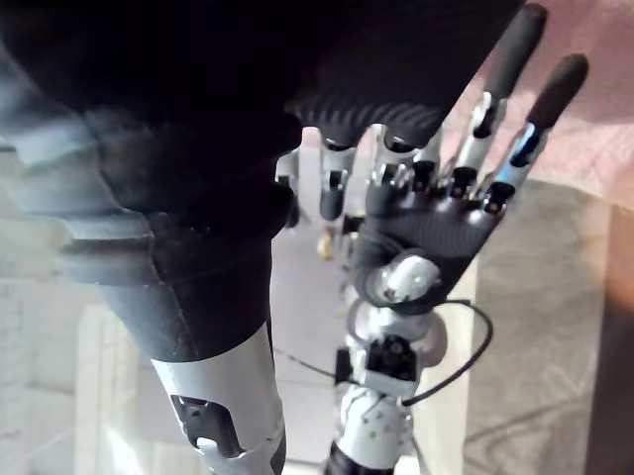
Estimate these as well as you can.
**Question:** Which is closer to where the photo was taken from, the spot at pixel <530, 69> or the spot at pixel <392, 387>? Return JSON.
**Answer:** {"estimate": "spot at pixel <530, 69>"}

**Question:** Is the spot at pixel <600, 21> farther from the camera than the spot at pixel <75, 257>, or is it the other way around? Return JSON.
**Answer:** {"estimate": "spot at pixel <600, 21>"}

**Question:** How far off is the spot at pixel <399, 218> from whoever took this picture? Give it in cm. Return JSON.
**Answer:** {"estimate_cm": 24.1}

**Question:** What distance is the spot at pixel <581, 315> from the camera at? Give it in cm. Return JSON.
**Answer:** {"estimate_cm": 42.8}

**Question:** Give the depth of the spot at pixel <485, 50> relative to the camera. Give it in cm. Return JSON.
**Answer:** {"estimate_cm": 8.9}

**Question:** How far is the spot at pixel <75, 257> from the spot at pixel <392, 387>? Give it in cm. Return JSON.
**Answer:** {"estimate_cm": 29.3}

**Question:** How much is the distance from the spot at pixel <530, 69> to the spot at pixel <600, 21>? Give it in cm. Return JSON.
**Answer:** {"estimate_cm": 4.3}

**Question:** Based on this photo, what's the distance between the spot at pixel <581, 315> and the spot at pixel <485, 50>? Give it in cm. Return JSON.
**Answer:** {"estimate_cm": 50.2}

